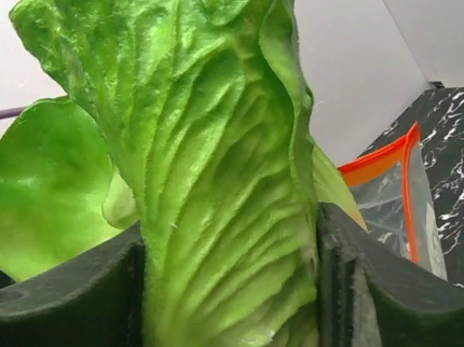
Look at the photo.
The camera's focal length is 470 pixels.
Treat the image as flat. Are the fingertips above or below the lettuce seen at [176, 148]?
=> below
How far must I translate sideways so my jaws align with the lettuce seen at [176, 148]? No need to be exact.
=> 12mm left
